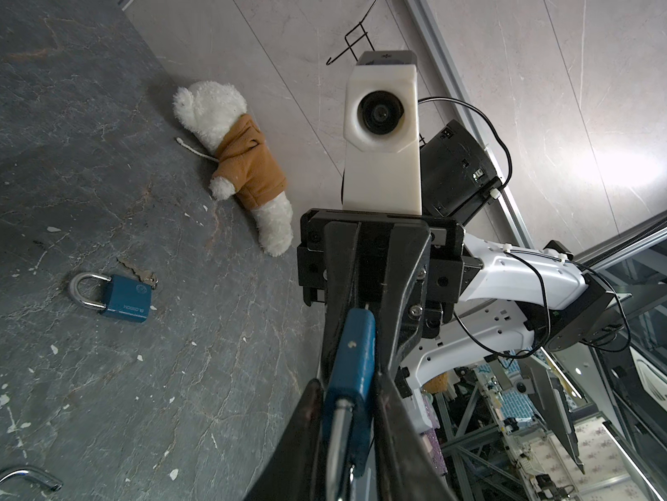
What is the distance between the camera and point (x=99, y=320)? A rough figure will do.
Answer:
I'd estimate 26 cm.
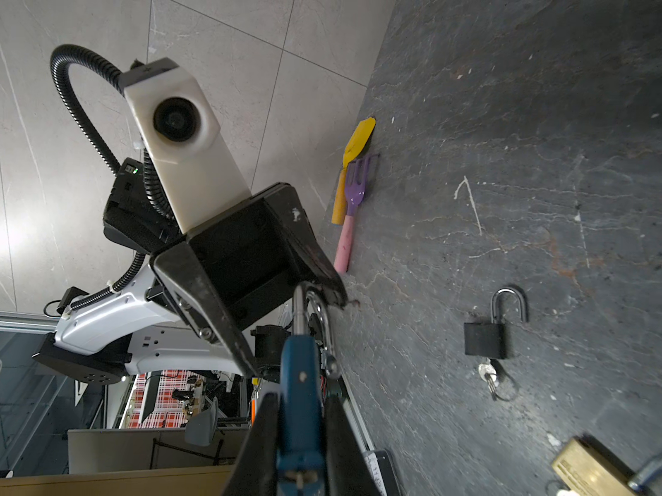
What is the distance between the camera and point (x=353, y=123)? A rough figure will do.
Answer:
I'd estimate 69 cm.
